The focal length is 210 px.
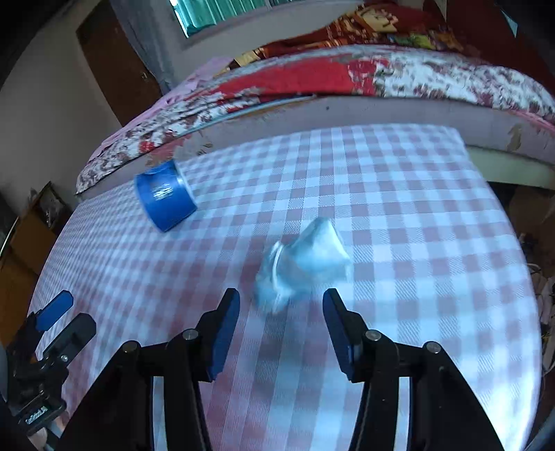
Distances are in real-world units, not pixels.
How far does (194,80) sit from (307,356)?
1565 mm

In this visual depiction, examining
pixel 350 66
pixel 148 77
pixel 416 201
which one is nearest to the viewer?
pixel 416 201

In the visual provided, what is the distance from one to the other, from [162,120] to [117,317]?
42.8 centimetres

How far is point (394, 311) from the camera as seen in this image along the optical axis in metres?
0.113

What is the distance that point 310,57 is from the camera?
381 millimetres

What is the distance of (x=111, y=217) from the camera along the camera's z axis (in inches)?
13.61

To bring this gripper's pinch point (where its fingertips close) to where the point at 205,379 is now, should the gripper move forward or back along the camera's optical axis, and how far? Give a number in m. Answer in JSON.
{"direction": "back", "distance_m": 0.066}

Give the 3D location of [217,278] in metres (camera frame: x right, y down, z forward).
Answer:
(-0.052, 0.033, 0.173)

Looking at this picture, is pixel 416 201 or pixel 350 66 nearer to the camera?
pixel 416 201

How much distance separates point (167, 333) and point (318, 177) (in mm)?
207

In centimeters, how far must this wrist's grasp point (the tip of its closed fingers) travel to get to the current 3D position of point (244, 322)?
3.7

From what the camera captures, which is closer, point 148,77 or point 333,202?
point 333,202

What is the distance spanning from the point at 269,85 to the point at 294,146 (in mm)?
163

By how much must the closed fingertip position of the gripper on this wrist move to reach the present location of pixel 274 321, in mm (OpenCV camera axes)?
(-4, 19, 7)

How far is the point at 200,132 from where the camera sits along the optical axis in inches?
14.69

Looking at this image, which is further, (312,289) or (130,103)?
(130,103)

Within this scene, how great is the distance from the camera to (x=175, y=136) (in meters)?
0.386

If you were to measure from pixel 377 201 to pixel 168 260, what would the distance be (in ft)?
0.705

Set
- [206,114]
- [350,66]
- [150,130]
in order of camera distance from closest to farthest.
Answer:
[350,66] < [206,114] < [150,130]

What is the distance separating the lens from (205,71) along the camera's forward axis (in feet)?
3.444

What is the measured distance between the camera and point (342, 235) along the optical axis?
0.160 m

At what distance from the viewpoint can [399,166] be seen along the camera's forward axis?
0.185 m

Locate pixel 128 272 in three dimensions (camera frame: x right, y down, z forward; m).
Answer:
(-0.192, 0.043, 0.220)

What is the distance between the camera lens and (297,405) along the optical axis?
0.097 m

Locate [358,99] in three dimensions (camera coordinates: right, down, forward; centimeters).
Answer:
(12.9, -22.7, 27.4)

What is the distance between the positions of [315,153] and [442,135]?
7.26 inches

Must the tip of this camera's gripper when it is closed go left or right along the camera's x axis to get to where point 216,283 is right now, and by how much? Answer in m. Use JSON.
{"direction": "left", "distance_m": 0.053}
